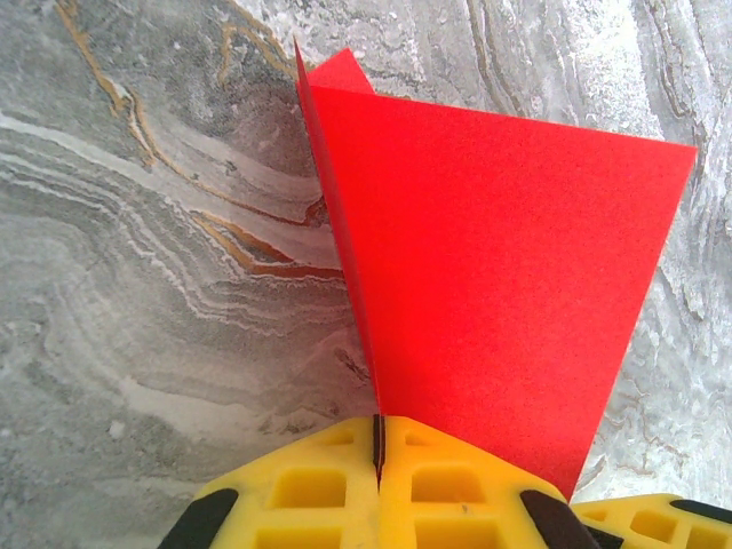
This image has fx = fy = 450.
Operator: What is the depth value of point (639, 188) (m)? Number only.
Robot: 0.094
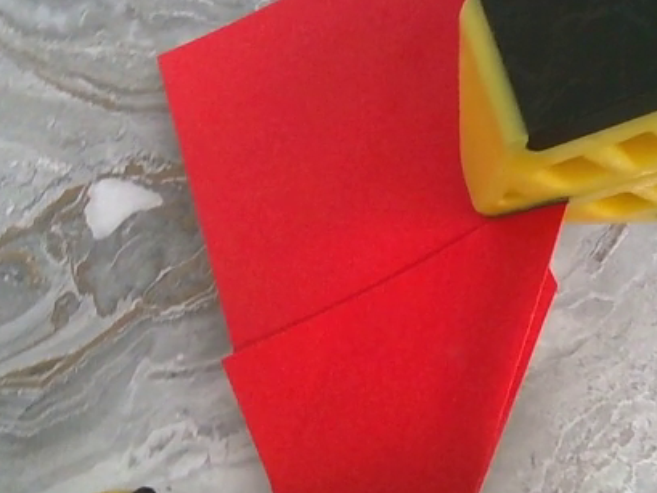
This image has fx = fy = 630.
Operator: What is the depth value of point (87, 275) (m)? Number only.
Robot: 0.185
